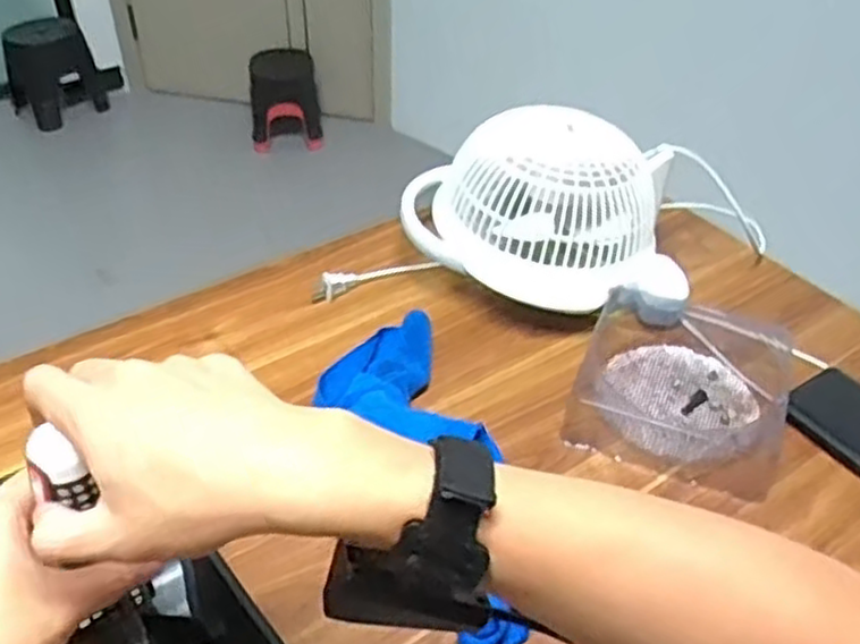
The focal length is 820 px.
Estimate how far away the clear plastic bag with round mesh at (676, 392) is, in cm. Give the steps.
Edges: (581, 361), (785, 420)
Physical span ~ 18.5 cm
Span in the image = sqrt((785 - 581)**2 + (420 - 361)**2) = 212 px
Distance from the camera = focal length * physical span / span in the image = 820 * 18.5 / 212 = 71.6 cm
